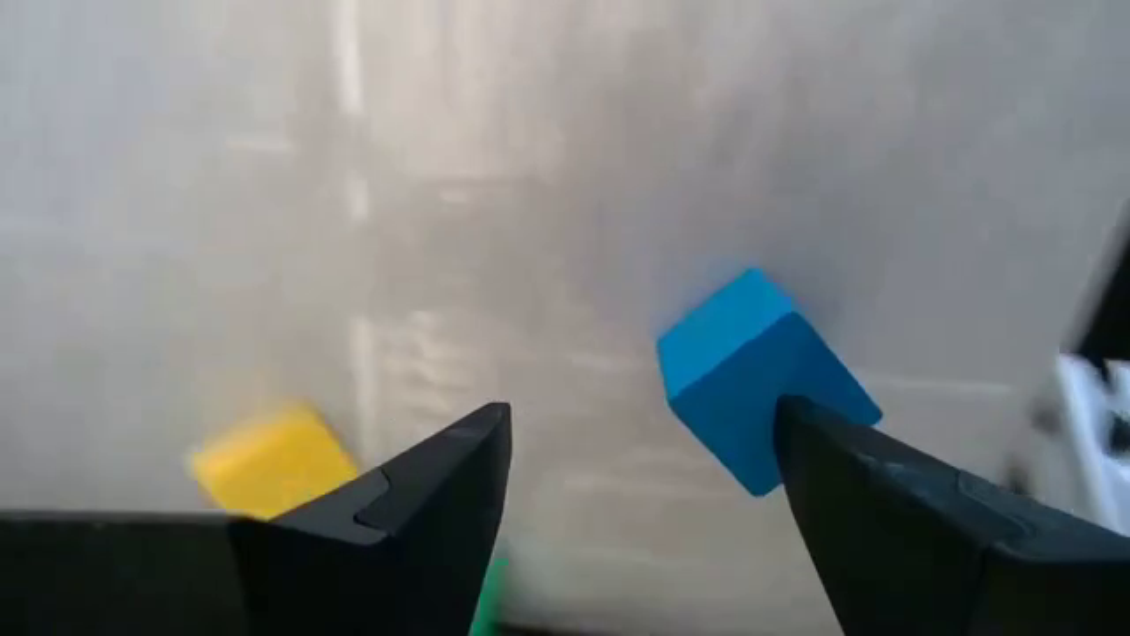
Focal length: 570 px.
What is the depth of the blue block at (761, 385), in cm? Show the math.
Actual span ≈ 2.9 cm
Endpoints: (698, 437), (819, 338)
Apparent span = sqrt((819 - 698)^2 + (437 - 338)^2) = 156 px
Distance from the camera = focal length * actual span / apparent span = 570 * 2.9 / 156 = 10.6 cm
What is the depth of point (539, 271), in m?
0.127
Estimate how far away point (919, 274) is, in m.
0.121
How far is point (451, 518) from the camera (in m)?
0.073
